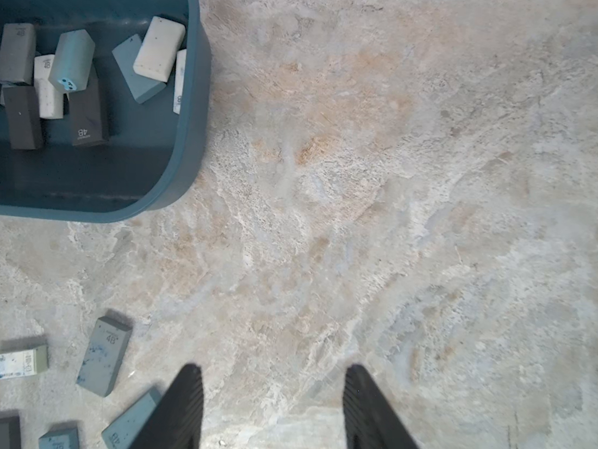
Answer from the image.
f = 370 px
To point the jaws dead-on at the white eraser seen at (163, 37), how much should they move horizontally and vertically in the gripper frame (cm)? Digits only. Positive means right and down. [-8.6, -5.3]
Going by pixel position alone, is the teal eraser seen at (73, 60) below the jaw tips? no
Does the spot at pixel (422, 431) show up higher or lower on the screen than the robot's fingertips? lower
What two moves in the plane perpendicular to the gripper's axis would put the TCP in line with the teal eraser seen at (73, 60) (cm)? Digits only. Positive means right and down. [-14.8, -4.0]
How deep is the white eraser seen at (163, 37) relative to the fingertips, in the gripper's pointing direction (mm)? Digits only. 223
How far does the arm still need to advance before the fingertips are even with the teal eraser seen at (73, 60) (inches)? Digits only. 8.1
